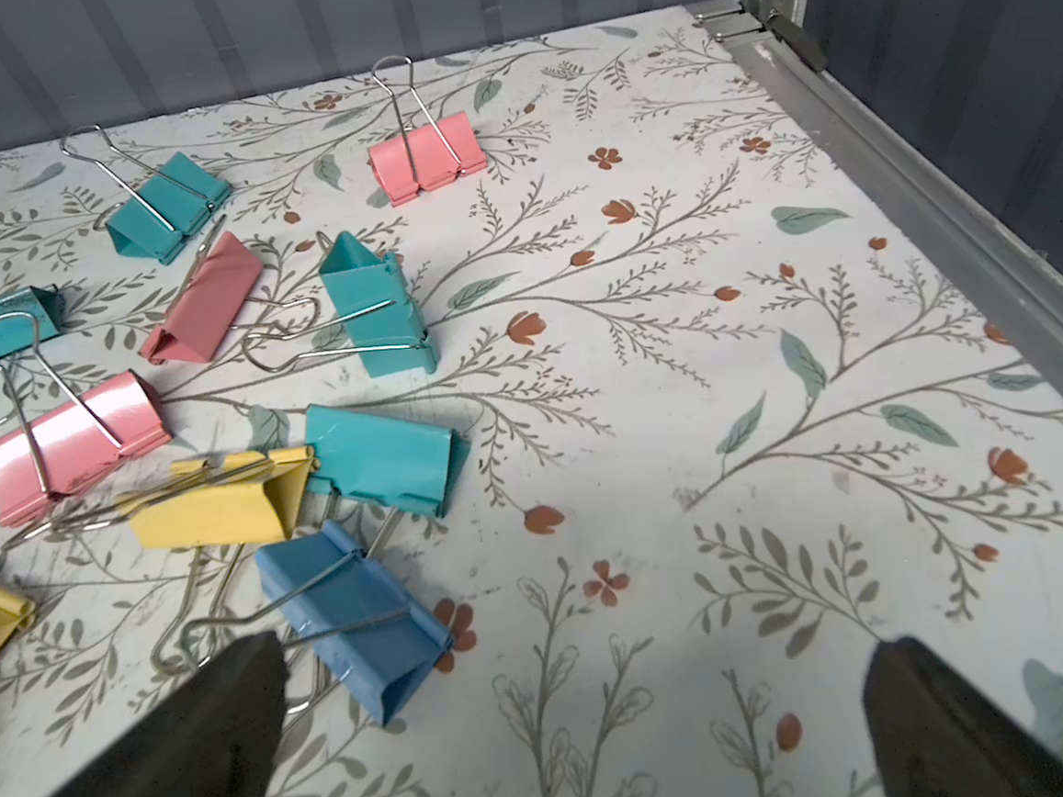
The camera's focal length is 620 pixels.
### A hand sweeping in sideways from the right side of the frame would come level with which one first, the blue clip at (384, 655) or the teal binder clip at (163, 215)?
the blue clip

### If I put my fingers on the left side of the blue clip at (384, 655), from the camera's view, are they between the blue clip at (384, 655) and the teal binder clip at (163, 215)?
yes

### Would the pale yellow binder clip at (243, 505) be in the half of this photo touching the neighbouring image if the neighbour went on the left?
yes

